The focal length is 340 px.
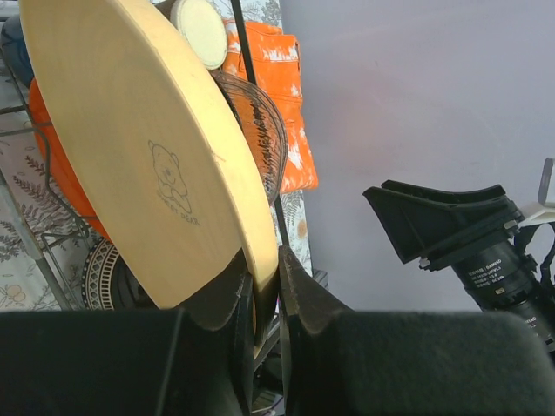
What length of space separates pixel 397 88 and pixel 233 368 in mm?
635

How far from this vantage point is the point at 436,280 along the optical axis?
0.691m

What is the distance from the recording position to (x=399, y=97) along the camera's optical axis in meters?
0.611

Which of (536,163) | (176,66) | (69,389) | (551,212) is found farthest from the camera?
(536,163)

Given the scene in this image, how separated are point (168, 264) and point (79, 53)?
0.114 m

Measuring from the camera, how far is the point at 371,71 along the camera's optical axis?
620mm

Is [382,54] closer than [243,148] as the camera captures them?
No

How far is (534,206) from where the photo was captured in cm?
30.5

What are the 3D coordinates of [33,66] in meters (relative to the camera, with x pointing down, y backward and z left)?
(-0.079, -0.185, 0.135)

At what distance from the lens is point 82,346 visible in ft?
0.101

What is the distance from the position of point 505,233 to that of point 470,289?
0.065 m

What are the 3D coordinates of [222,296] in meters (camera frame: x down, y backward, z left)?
(0.023, -0.088, 0.014)

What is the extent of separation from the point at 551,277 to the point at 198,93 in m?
0.370

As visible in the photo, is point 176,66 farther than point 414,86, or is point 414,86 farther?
point 414,86

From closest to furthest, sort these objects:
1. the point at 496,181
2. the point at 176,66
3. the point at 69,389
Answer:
the point at 69,389, the point at 176,66, the point at 496,181

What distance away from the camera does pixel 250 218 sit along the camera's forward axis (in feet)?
0.342

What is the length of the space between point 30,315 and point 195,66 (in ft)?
0.285

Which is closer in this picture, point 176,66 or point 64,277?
point 176,66

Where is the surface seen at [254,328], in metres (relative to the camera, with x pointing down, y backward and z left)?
(0.040, -0.114, 0.008)

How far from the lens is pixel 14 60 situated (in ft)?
0.827

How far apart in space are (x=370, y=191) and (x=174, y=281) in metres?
0.215

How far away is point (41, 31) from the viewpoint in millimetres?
162

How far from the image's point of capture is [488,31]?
52.2cm
